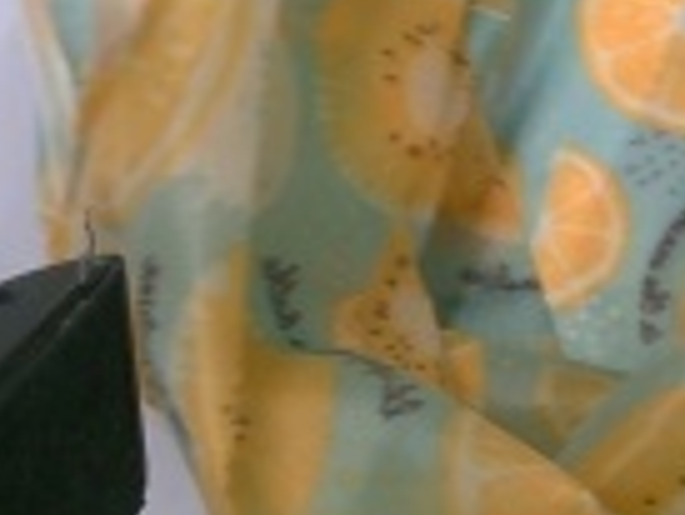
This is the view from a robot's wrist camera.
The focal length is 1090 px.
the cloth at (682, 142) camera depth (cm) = 21.6
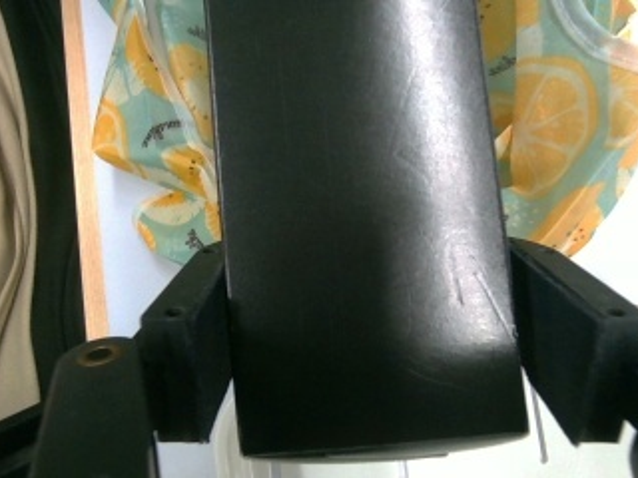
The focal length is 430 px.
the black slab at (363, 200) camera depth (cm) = 7.8
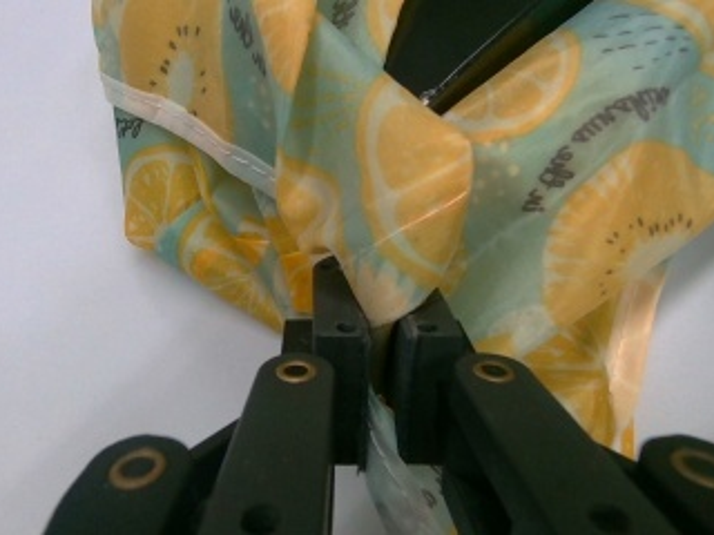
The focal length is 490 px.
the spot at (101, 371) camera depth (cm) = 12.8
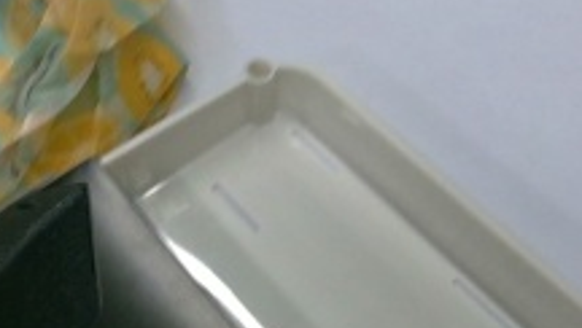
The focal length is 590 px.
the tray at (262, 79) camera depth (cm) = 30.1
